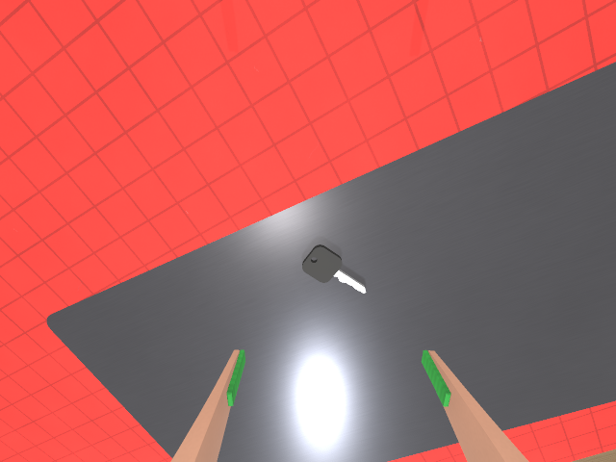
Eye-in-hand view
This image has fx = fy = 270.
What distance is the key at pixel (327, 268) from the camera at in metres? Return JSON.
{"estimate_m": 0.173}
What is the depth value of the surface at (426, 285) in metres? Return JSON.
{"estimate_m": 0.180}
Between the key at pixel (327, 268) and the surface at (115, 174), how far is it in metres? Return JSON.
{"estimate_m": 0.138}
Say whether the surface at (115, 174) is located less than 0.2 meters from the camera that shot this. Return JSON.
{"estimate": true}
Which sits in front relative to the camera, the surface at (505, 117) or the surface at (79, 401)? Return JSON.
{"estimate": "surface at (505, 117)"}
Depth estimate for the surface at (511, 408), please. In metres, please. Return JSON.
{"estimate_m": 0.217}
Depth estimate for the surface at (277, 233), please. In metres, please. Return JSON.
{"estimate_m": 0.169}
